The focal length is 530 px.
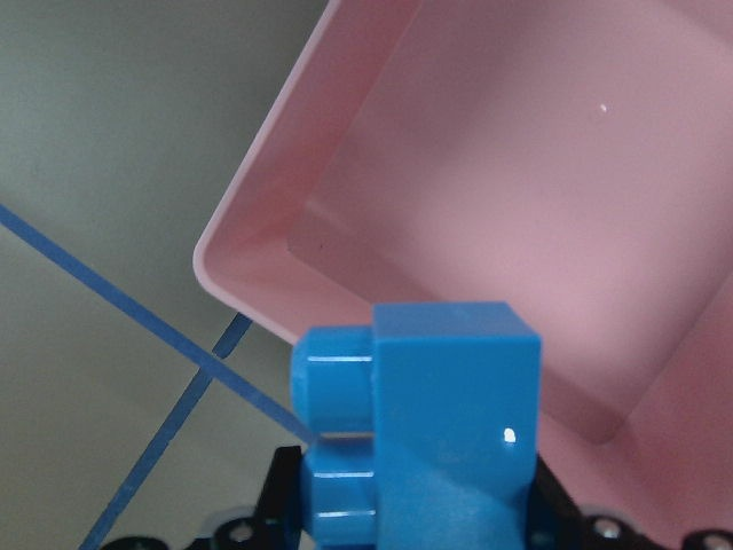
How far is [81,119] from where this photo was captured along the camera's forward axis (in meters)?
0.309

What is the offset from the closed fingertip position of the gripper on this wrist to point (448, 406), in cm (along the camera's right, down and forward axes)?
(0.5, -2.8, -4.1)

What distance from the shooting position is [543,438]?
27.2 cm

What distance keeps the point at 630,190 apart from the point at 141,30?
28.6cm

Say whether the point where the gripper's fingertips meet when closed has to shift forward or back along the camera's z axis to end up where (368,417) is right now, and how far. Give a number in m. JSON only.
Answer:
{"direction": "back", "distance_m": 0.034}

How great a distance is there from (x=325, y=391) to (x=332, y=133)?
180mm

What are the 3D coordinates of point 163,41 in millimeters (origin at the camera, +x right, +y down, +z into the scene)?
(-116, -133, 299)

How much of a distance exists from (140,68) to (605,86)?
0.844 ft

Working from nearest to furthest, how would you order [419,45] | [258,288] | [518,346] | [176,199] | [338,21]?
[518,346] < [338,21] < [258,288] < [419,45] < [176,199]

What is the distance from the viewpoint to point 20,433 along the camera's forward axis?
33.9 centimetres

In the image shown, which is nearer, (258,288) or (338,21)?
(338,21)

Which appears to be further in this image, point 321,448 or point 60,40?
point 60,40

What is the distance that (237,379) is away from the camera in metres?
0.321

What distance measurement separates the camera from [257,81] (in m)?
0.298

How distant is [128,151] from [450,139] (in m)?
0.185

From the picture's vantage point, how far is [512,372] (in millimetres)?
118

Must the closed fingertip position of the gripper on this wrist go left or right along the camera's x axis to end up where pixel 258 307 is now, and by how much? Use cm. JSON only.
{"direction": "left", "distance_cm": 5.7}

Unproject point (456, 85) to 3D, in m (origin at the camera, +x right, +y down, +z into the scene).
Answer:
(0.047, -0.104, 0.288)

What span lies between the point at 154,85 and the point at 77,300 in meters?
0.137

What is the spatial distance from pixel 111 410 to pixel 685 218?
354 millimetres

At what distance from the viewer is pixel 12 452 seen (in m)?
0.341

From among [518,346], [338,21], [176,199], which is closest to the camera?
[518,346]

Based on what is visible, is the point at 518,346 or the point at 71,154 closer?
the point at 518,346

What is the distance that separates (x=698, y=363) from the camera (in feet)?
0.913

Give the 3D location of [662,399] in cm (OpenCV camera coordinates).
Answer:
(16.0, 6.6, 28.9)

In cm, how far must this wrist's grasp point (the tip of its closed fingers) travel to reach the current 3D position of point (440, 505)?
4.2

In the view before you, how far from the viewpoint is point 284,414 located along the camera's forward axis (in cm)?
32.1
